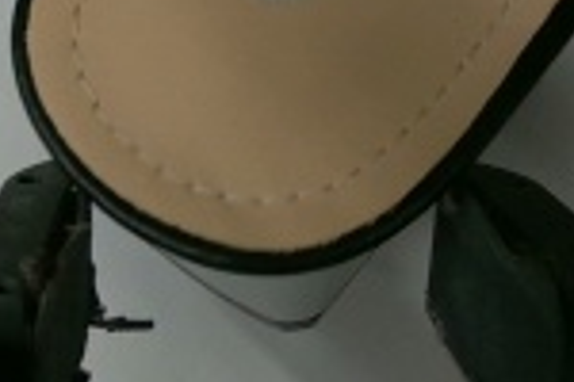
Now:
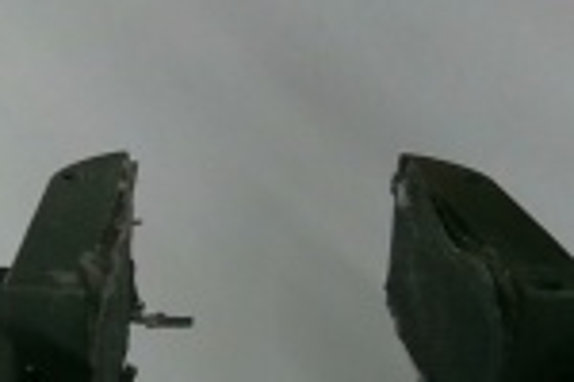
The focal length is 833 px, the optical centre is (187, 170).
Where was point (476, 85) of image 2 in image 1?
out of view
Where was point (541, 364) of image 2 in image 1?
on the gripper
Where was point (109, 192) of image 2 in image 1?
on the gripper
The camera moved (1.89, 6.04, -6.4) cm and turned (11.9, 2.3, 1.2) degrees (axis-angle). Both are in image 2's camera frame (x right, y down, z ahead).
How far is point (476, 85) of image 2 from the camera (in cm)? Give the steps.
Same point in image 1: out of view, so can't triangulate
Depth by eye ≈ 20.6 cm
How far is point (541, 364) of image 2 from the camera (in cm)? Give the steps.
Same point in image 1: it moves with the camera, so can't triangulate
Depth by eye ≈ 7.2 cm
